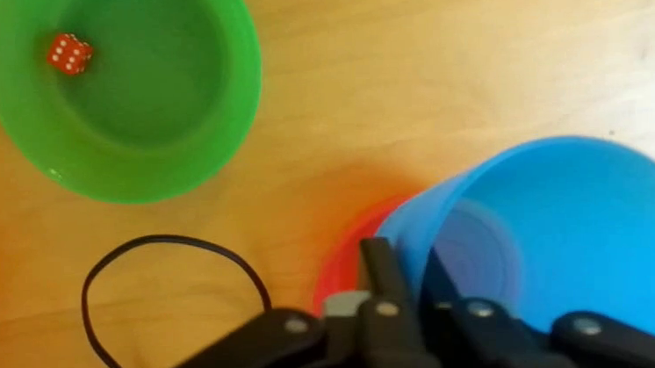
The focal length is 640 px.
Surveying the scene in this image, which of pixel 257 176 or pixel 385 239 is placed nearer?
pixel 385 239

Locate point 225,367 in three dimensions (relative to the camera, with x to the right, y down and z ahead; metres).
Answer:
(-0.017, 0.030, 0.104)

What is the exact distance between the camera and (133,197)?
292 mm

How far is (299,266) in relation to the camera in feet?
1.18

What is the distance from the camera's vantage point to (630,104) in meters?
0.35

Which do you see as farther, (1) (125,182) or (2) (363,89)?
(2) (363,89)

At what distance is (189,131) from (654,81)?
238 mm

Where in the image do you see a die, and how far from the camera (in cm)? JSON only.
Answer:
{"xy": [69, 55], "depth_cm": 29.8}

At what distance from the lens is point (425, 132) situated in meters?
0.34

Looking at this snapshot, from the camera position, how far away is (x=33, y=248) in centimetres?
34.3

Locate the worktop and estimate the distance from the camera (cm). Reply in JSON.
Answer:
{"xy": [377, 63], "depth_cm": 33.0}

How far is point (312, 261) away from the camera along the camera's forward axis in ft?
1.18

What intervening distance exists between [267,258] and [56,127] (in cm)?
13.0

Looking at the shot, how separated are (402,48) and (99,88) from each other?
15.3cm

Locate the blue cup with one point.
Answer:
(597,234)

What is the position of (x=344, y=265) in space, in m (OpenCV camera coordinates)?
(0.009, 0.045, 0.353)

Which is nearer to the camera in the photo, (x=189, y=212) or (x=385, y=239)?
(x=385, y=239)

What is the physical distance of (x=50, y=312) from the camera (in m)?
0.35

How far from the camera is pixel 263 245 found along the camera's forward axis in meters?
0.35

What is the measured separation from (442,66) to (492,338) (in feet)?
0.77

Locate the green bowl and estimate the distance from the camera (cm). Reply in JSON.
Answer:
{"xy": [139, 175], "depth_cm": 31.0}
